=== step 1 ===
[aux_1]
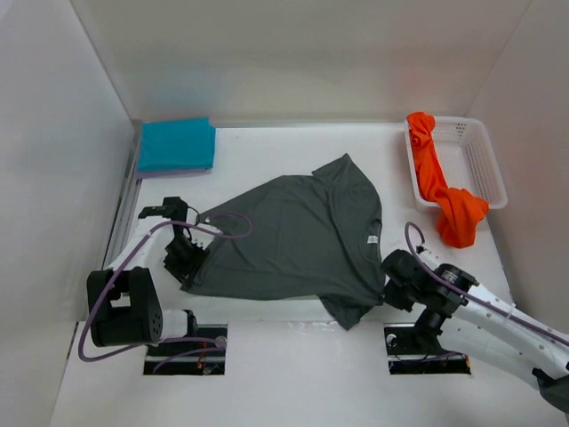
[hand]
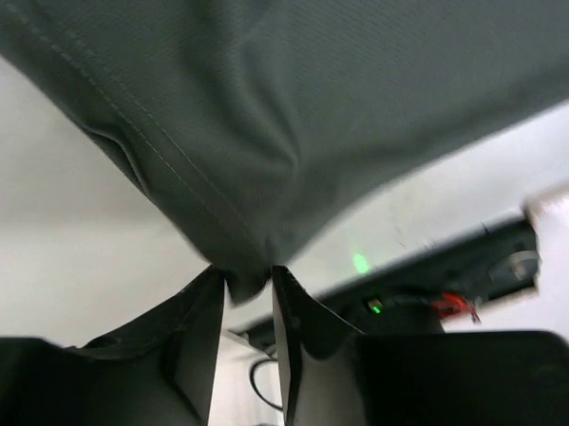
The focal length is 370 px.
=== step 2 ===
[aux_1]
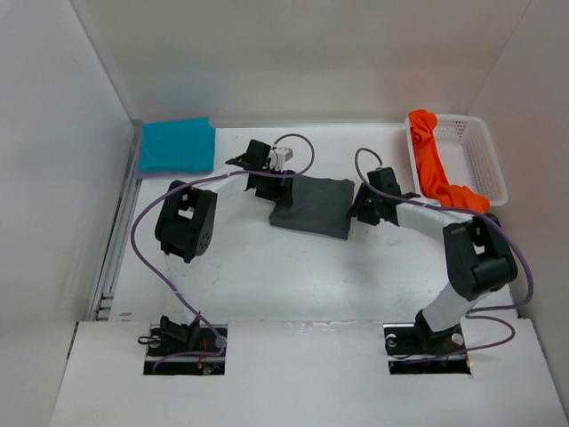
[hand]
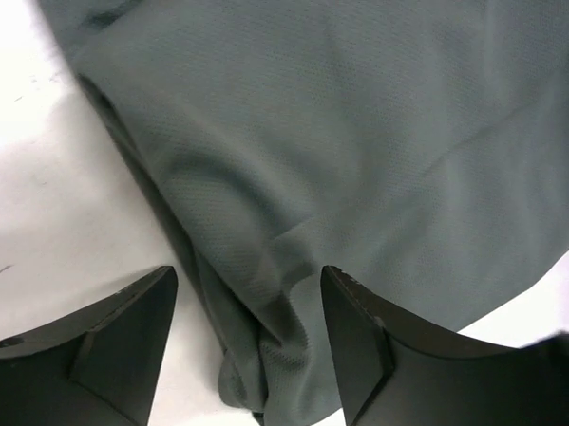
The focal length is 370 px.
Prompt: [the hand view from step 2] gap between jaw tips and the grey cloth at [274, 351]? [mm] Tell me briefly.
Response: 37 millimeters.

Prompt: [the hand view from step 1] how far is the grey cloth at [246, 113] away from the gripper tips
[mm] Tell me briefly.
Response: 62 millimeters.

